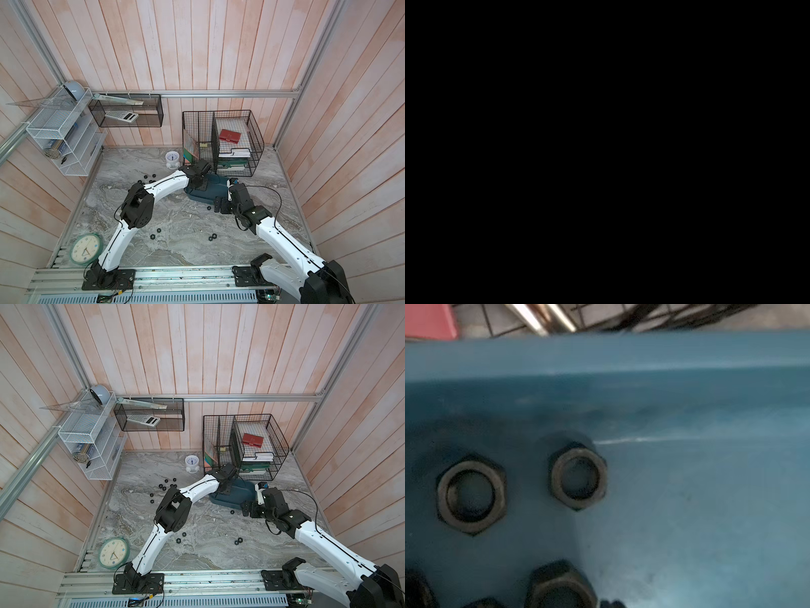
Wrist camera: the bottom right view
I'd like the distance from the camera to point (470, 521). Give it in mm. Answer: 95 mm
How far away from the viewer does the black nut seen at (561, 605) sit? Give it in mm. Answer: 109 mm
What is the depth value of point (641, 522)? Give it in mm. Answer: 118 mm
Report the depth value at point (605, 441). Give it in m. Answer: 0.110 m
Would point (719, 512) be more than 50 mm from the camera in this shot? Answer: yes
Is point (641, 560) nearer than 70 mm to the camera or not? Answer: no
